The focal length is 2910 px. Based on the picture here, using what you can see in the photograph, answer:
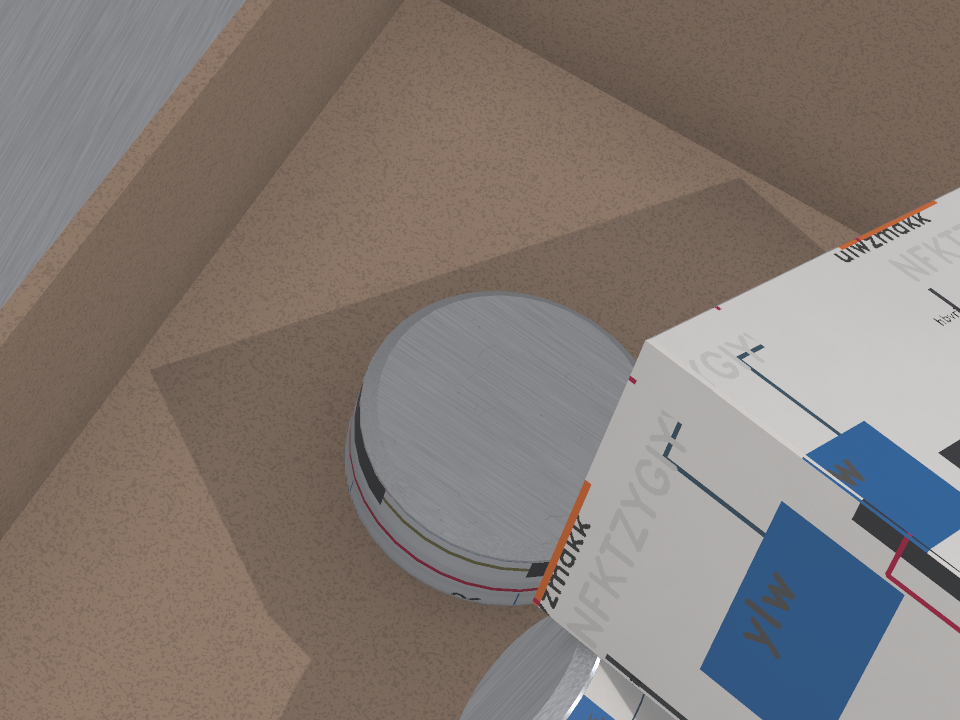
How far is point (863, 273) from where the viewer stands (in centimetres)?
69.8

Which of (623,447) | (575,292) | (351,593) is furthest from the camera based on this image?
(575,292)

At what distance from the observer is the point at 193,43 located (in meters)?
0.882

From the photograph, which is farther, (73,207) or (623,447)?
(73,207)

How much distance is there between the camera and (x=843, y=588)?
632 mm

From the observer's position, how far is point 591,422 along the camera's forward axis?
2.606ft

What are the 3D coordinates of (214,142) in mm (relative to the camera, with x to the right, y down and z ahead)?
(-70, -57, 766)

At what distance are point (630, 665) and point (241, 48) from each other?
0.189 m

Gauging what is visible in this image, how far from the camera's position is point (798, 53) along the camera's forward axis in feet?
2.773

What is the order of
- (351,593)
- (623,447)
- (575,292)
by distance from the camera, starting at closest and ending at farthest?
(623,447) → (351,593) → (575,292)

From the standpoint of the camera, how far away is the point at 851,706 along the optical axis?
640 millimetres

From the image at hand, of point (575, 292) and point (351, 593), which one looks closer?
point (351, 593)

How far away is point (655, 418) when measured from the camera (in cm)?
65.1

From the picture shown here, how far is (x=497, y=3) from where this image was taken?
89.3 cm

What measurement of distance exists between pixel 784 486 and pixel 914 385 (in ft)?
0.165

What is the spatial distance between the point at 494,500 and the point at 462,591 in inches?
1.19

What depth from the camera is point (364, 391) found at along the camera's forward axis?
78.9cm

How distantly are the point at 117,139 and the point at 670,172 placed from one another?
16.8 cm

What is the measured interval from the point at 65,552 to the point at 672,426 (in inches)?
8.15

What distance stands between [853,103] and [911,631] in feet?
0.860

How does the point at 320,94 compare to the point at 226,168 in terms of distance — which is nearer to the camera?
the point at 226,168

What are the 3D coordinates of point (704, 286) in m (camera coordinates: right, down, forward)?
(0.067, -0.022, 0.869)

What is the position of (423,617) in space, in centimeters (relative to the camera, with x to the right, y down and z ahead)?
(-1.5, 7.0, 79.3)
